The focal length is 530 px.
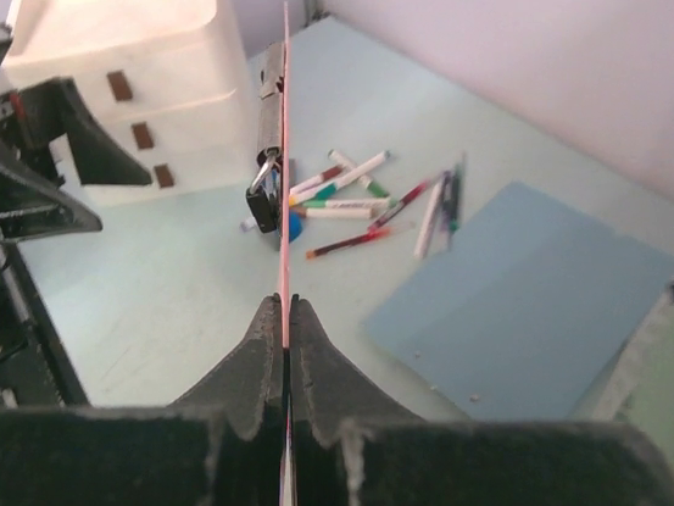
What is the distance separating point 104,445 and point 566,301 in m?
0.636

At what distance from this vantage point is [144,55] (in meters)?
0.594

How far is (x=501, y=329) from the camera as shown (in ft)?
1.937

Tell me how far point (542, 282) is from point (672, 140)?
0.746 feet

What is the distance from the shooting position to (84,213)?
0.393m

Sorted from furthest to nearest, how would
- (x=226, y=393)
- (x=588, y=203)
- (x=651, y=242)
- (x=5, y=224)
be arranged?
1. (x=588, y=203)
2. (x=651, y=242)
3. (x=5, y=224)
4. (x=226, y=393)

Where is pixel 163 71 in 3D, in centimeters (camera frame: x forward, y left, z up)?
(61.3, 20.9, 21.9)

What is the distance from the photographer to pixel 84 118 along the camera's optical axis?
1.515 feet

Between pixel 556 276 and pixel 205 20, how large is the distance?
500 millimetres

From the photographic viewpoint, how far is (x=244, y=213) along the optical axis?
2.423 feet

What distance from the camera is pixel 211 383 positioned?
3.37 inches

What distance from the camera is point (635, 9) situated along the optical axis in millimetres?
588

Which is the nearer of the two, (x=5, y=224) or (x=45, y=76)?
(x=5, y=224)

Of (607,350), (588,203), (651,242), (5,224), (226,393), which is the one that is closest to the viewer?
(226,393)

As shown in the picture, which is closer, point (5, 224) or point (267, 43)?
point (5, 224)

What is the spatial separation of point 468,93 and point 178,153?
461 mm

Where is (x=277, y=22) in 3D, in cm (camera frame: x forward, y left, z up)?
(105.8, 12.3, 47.0)

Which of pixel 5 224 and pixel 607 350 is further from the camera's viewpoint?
pixel 607 350

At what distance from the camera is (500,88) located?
805 mm

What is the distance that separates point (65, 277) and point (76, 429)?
0.761 metres

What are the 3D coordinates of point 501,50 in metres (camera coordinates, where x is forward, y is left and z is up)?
(0.763, -0.232, 0.288)

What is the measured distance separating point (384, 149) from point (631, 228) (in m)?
0.336

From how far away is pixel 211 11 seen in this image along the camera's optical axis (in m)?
0.591
